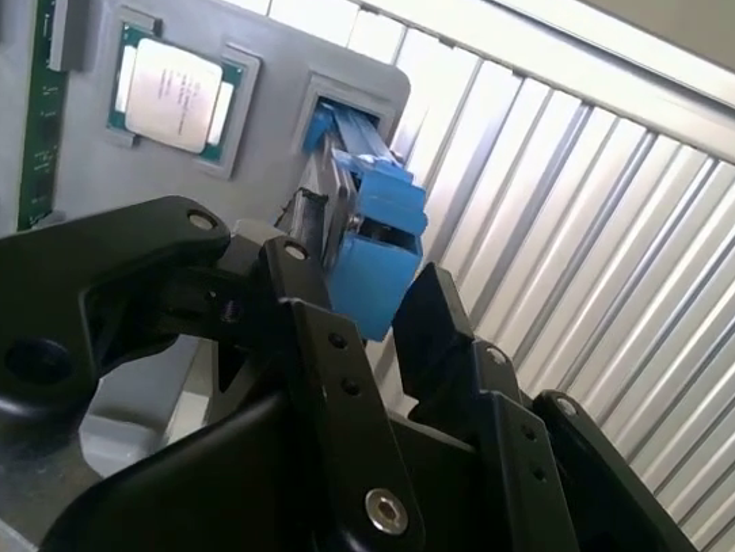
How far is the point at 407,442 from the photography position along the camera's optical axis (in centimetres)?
8.9

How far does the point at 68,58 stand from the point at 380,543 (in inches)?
10.31

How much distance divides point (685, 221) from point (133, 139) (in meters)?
0.305

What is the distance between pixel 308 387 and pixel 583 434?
0.065 meters

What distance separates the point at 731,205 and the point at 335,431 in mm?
324

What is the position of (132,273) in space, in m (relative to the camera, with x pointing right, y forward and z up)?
(-0.040, 0.090, 0.000)

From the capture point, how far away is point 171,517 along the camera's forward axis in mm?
60

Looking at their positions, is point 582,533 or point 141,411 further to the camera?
point 141,411

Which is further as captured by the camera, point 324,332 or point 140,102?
point 140,102

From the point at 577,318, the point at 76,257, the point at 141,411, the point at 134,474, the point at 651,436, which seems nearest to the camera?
the point at 134,474

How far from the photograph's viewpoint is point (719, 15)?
27.5 centimetres

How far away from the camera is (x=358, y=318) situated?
142mm

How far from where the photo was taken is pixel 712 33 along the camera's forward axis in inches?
10.93

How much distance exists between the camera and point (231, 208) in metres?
0.289

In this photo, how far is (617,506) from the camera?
0.098 meters

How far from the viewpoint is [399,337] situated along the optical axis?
155 mm

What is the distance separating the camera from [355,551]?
0.196ft

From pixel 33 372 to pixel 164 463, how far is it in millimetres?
21

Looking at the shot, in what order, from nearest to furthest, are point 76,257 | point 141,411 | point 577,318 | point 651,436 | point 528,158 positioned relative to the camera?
point 76,257 → point 141,411 → point 528,158 → point 577,318 → point 651,436

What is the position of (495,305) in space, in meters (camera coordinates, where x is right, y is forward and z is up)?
(0.077, 0.326, -0.018)

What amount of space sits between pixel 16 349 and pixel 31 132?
0.224m

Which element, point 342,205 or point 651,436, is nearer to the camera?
point 342,205

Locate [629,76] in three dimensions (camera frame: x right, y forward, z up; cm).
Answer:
(13.4, 28.1, 10.2)
